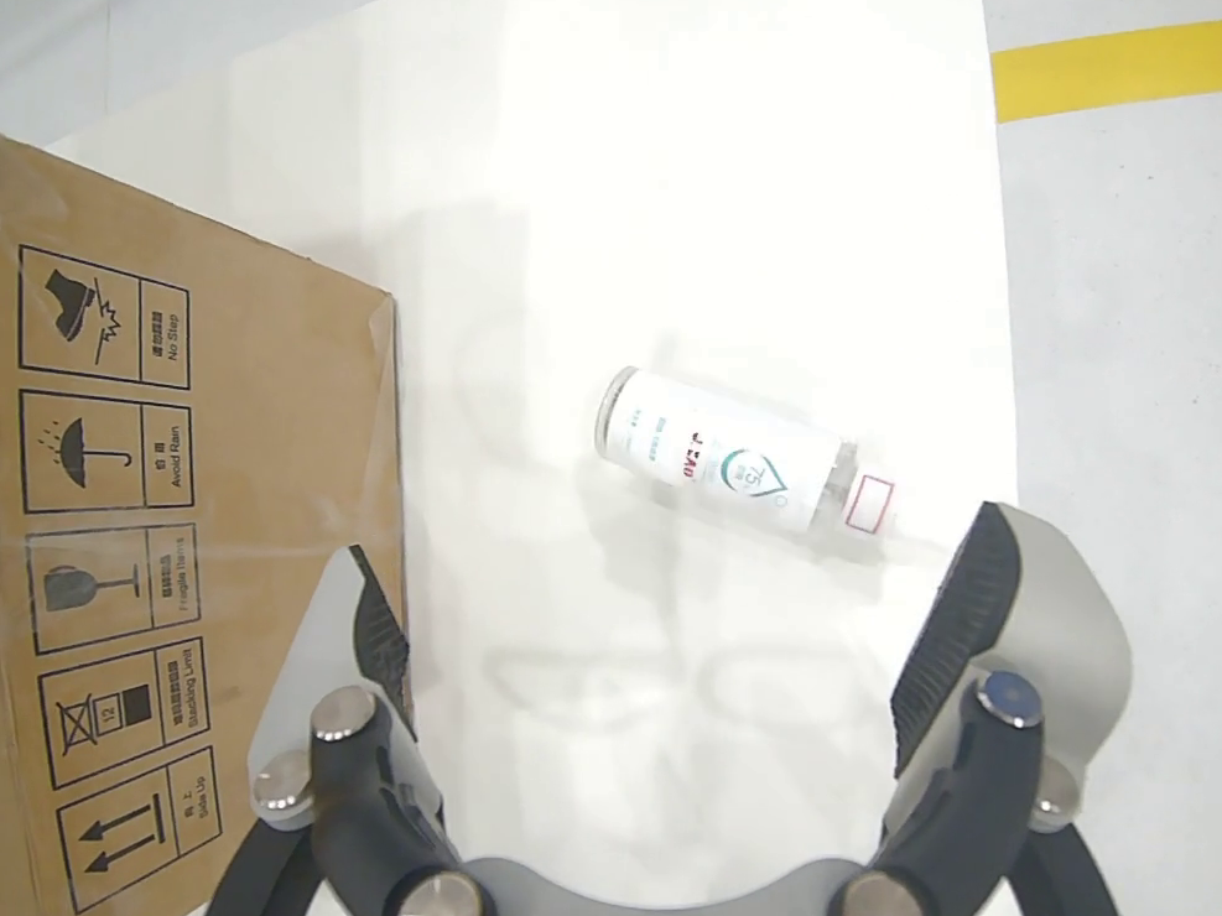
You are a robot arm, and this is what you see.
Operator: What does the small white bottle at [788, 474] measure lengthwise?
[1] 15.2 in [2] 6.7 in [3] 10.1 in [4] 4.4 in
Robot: 4
